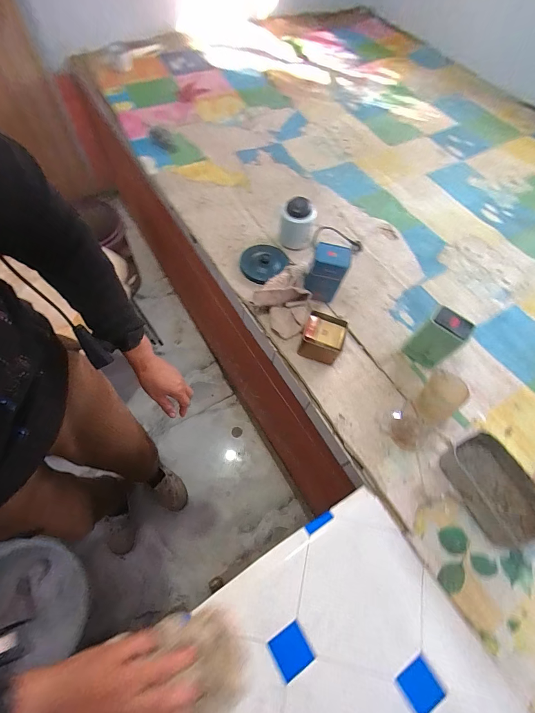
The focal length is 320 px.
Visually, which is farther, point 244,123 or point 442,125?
point 442,125

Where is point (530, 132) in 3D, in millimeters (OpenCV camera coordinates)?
(1314, -1117, 1618)

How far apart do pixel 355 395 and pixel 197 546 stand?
2.631ft

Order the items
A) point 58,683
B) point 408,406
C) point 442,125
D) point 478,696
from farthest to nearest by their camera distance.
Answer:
point 442,125 > point 408,406 > point 478,696 > point 58,683

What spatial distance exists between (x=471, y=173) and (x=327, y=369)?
41.15 inches

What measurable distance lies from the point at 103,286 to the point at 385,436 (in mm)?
599

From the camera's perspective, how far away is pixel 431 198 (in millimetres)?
1143

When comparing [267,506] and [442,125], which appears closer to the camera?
[267,506]

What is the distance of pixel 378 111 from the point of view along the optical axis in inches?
51.60

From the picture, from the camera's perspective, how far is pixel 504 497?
25.01 inches

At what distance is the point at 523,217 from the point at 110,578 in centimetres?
187.7

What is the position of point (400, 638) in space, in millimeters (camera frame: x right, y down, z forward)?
(184, 389, 437)

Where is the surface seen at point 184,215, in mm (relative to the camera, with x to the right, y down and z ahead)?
(-240, -406, 927)

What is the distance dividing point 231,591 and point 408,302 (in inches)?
30.46

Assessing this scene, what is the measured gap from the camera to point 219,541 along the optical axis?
1.102 metres

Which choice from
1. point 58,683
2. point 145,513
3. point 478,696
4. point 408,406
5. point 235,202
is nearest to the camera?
point 58,683

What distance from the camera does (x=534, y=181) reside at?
1.194 metres

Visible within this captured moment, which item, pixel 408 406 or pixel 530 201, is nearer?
pixel 408 406

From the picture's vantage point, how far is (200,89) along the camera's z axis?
4.009ft

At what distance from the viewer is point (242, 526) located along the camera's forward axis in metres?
1.153

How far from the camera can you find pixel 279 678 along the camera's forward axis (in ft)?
1.359

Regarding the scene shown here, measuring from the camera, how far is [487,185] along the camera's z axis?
120.1cm

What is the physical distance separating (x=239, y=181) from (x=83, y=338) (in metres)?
0.788
